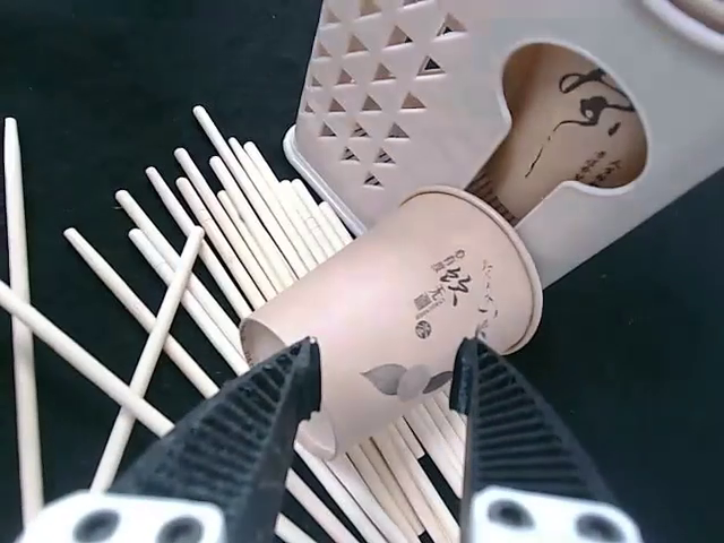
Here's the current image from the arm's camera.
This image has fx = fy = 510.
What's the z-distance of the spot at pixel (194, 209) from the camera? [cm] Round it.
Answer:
approx. 22 centimeters
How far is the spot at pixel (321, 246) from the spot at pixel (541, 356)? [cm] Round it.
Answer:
approx. 11 centimeters
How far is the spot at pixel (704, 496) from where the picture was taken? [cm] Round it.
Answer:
approx. 23 centimeters
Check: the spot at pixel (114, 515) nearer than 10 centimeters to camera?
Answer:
yes
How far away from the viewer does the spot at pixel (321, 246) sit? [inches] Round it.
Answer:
approx. 9 inches
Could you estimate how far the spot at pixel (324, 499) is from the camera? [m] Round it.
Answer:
approx. 0.19 meters
